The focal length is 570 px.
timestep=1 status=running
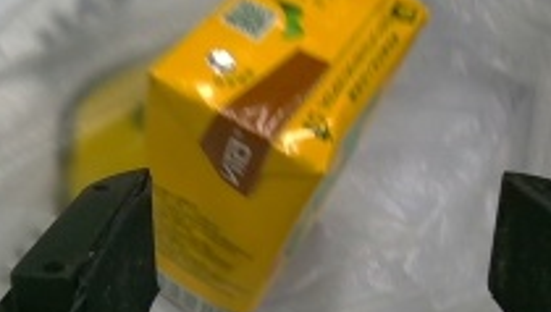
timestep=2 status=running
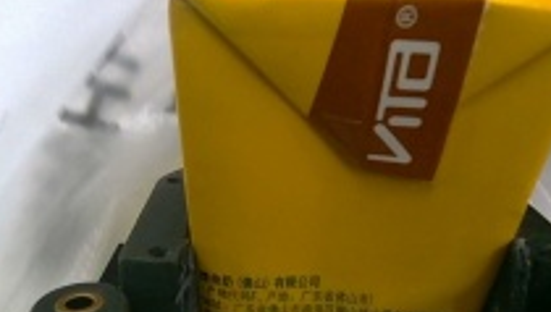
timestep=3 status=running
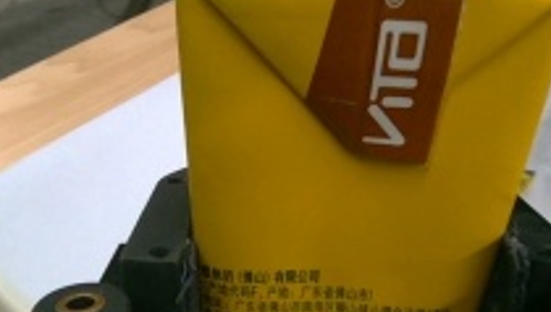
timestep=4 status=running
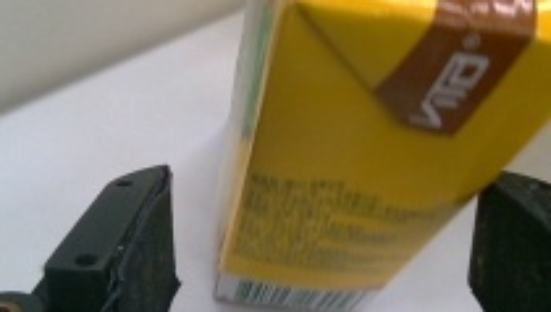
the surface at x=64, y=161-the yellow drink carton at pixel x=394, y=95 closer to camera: the yellow drink carton at pixel x=394, y=95
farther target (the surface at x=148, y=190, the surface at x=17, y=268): the surface at x=17, y=268
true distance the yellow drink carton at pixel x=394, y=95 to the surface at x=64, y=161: 0.128 m
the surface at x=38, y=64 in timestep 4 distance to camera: 0.177 m
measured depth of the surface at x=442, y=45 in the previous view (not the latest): 0.065 m
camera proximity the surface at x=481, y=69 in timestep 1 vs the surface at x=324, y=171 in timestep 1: the surface at x=324, y=171 in timestep 1
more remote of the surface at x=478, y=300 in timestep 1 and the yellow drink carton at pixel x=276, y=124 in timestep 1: the surface at x=478, y=300 in timestep 1
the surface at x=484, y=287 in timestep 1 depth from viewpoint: 0.222 m
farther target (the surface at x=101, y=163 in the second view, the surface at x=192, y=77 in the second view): the surface at x=101, y=163 in the second view
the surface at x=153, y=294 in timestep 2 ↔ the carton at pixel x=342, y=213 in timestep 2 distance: 0.028 m
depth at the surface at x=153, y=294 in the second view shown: 0.076 m
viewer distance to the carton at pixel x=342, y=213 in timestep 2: 0.074 m
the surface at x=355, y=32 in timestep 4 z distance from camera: 0.067 m
